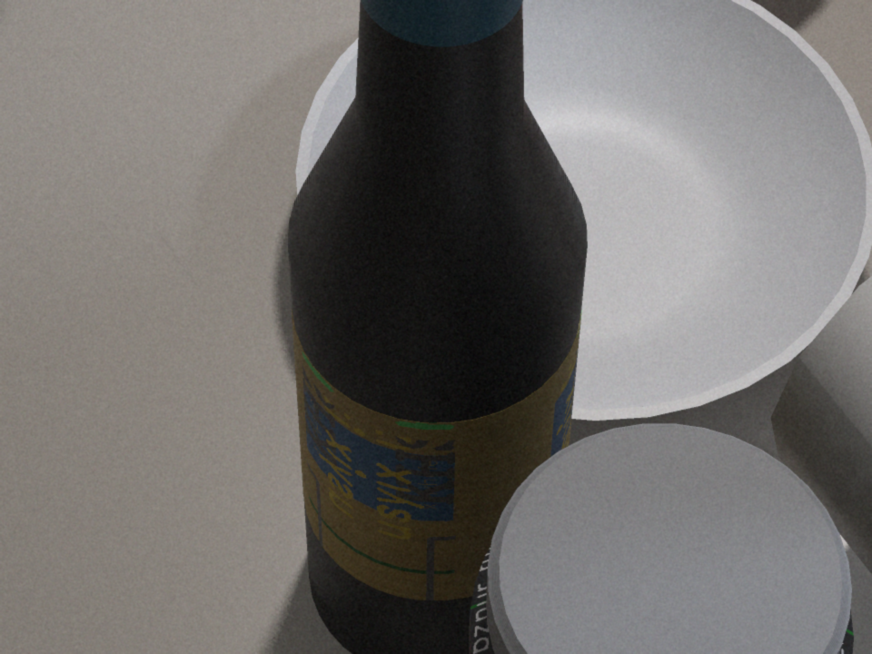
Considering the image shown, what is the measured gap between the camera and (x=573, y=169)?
712mm

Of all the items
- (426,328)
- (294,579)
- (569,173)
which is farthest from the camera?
(569,173)

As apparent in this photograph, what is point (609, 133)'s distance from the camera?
28.30 inches

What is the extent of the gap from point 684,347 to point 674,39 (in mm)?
92

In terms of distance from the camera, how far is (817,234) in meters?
0.684

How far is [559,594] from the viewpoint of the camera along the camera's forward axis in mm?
473

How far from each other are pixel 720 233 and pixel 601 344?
0.157ft

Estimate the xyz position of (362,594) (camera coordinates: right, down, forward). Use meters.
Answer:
(-0.017, 0.061, 0.606)

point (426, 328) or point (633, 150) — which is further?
point (633, 150)

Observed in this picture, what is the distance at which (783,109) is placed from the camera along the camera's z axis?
705 mm

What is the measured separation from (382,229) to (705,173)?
22.6 centimetres

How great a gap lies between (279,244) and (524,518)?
23.5 cm

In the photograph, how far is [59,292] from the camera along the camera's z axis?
0.693 metres

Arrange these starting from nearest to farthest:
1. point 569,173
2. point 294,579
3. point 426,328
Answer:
point 426,328 → point 294,579 → point 569,173

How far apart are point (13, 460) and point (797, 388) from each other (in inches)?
8.44

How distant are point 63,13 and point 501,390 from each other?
26.4 centimetres

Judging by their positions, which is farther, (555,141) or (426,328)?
(555,141)

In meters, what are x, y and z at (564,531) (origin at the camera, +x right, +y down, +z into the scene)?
(0.023, 0.037, 0.480)

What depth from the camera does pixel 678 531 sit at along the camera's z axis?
18.92 inches

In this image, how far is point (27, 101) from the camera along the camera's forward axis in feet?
2.390

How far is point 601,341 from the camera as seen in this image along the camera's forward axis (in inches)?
26.82

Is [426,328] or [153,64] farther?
[153,64]

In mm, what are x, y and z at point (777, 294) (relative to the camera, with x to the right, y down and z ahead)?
(87, -8, 680)
